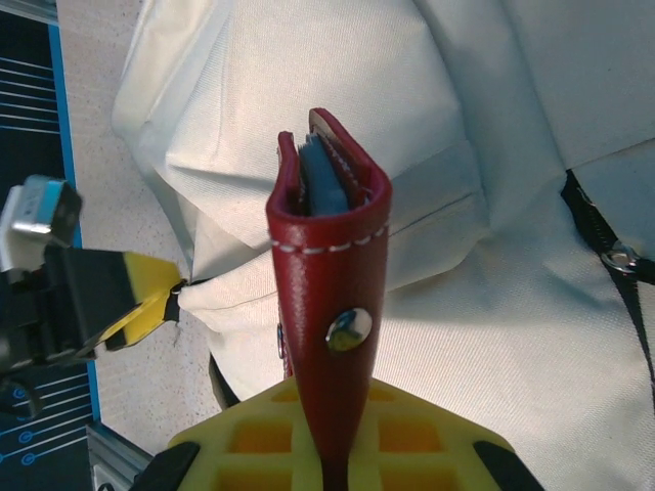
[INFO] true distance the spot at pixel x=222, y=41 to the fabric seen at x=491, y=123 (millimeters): 132
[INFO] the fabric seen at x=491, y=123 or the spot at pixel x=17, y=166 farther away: spot at pixel x=17, y=166
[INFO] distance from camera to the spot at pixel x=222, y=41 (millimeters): 193
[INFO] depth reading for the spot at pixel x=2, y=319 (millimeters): 219
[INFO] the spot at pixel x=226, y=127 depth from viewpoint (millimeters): 208
